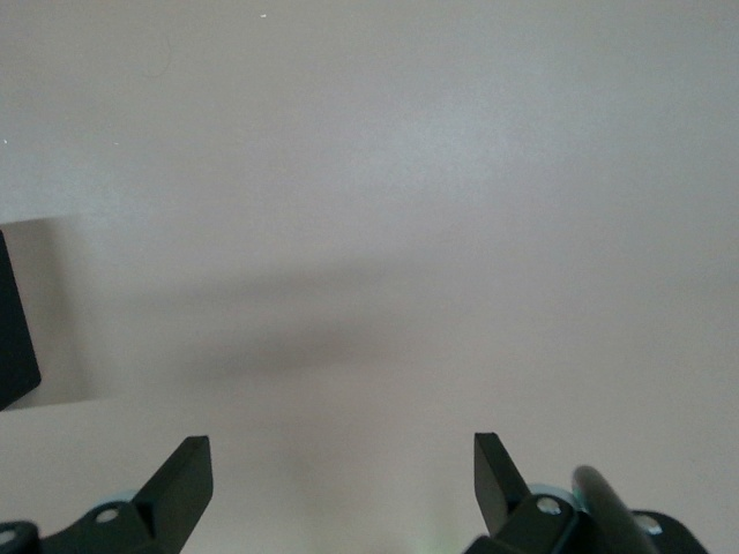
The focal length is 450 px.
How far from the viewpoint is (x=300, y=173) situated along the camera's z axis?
0.563 metres

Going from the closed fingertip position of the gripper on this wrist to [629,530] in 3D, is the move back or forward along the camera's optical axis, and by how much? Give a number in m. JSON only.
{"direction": "back", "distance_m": 0.068}

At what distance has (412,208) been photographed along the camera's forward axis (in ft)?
1.860

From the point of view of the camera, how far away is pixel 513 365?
598mm

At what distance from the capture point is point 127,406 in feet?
2.043

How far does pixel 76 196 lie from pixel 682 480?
2.980ft

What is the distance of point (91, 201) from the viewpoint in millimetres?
575

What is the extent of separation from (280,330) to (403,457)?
0.248m

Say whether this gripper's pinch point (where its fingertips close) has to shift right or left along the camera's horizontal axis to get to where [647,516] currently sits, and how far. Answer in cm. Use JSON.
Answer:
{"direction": "right", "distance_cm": 7.1}

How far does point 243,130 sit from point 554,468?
0.617m

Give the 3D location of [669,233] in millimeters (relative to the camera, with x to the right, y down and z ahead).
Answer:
(377, -57, 563)

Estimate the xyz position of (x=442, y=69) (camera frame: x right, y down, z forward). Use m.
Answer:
(0.085, -0.253, 0.538)

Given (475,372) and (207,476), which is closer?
(207,476)

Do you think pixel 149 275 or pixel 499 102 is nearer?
pixel 499 102

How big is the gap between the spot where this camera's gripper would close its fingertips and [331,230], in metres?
0.430

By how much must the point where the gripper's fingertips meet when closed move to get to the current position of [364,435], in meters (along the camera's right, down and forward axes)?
(-0.001, 0.159, 0.458)

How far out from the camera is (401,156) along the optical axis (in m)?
0.556

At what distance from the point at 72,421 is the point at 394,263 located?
50.8cm

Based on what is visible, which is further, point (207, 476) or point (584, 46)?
point (584, 46)

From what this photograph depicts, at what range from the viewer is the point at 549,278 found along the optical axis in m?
0.577

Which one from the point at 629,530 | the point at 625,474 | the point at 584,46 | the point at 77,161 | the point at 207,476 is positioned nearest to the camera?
the point at 629,530

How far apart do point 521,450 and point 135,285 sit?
57.2cm

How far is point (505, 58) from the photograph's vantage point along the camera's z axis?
533mm

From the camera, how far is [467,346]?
1.953ft

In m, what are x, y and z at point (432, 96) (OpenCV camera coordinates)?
(0.073, -0.223, 0.543)

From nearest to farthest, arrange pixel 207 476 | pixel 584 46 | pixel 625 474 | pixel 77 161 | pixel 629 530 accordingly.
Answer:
pixel 629 530 → pixel 207 476 → pixel 584 46 → pixel 77 161 → pixel 625 474

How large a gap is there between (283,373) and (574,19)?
22.55 inches
